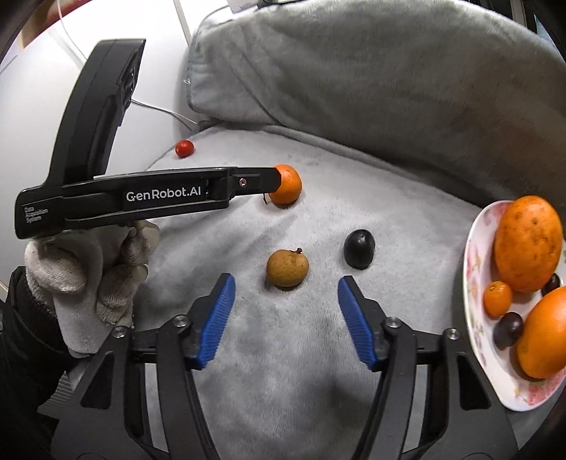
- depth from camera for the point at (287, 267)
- 14.2 cm
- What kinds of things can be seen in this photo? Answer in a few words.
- Robot arm, gripper, fruit-like objects, plate, grey cloth
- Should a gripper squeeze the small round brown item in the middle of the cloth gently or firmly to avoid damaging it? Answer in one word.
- Gently
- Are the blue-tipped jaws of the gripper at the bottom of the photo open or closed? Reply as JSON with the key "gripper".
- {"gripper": "open"}
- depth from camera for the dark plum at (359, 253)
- 14.3 cm
